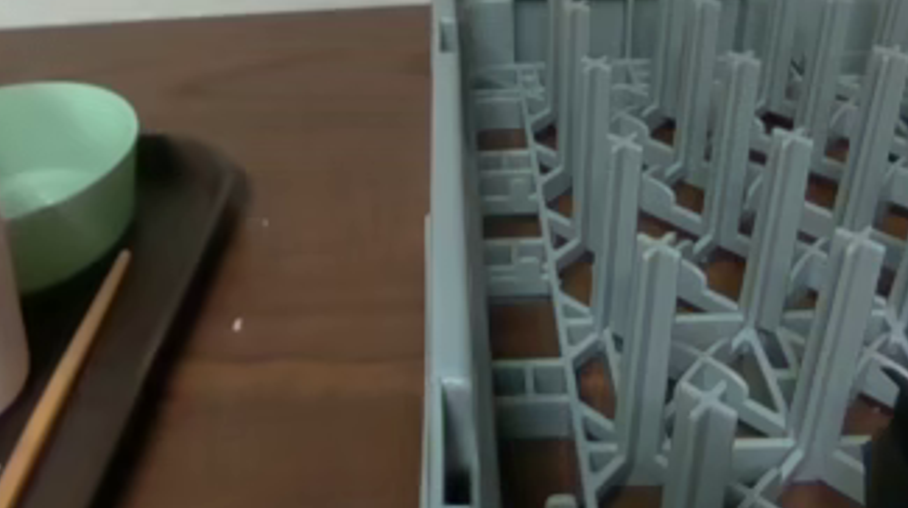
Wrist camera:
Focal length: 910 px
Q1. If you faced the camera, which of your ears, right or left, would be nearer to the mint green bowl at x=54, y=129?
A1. right

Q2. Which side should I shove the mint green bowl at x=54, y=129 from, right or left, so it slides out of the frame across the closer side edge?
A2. right

